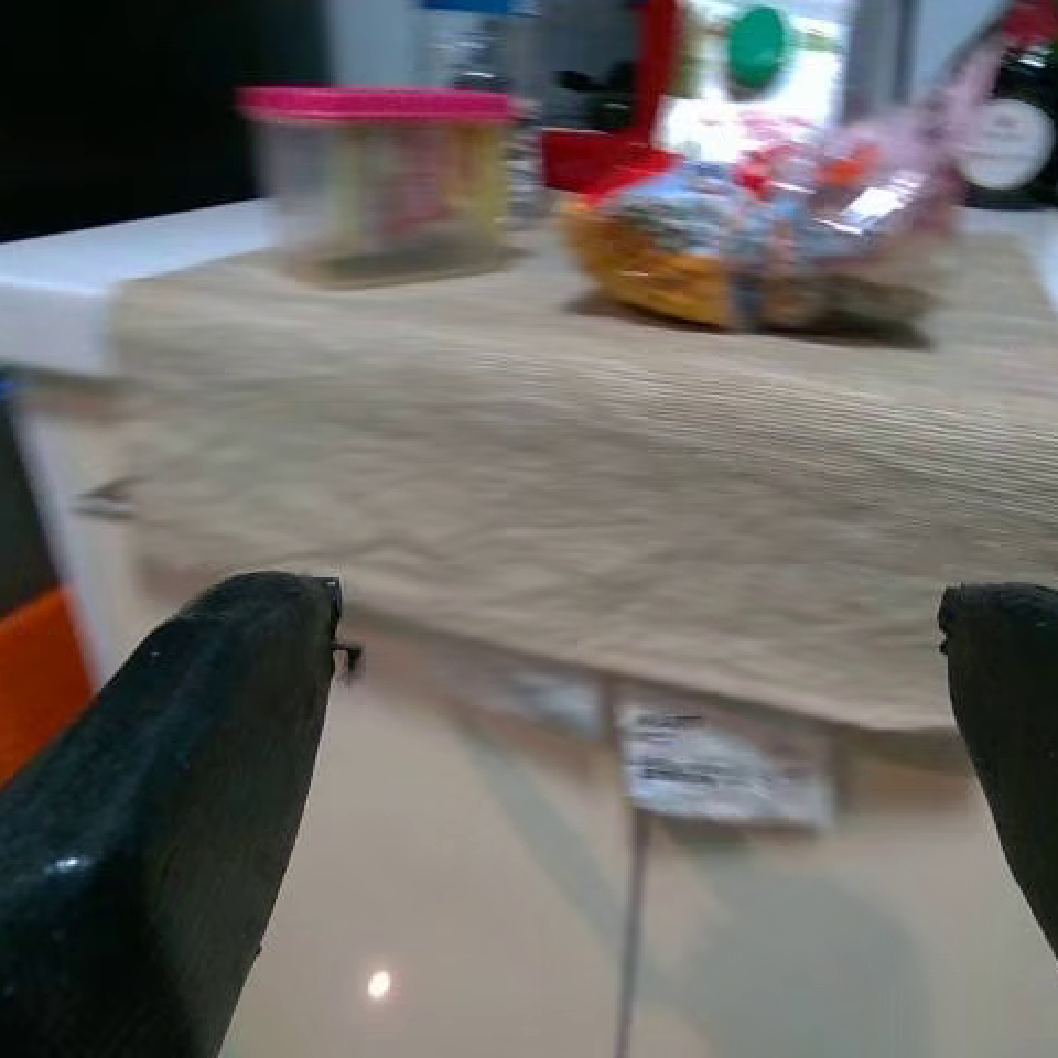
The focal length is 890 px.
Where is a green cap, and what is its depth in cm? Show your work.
Location: (770, 54)
Edges: (728, 49), (787, 49)
Apparent span = 787 - 728 = 59 px
Actual span ~ 2.3 cm
Depth = focal length * actual span / apparent span = 890 * 2.3 / 59 = 34.7 cm
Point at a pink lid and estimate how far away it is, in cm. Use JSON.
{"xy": [320, 104], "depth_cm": 31.2}
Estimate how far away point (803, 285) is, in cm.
27.8
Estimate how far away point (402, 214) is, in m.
0.342
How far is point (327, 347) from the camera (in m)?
0.297
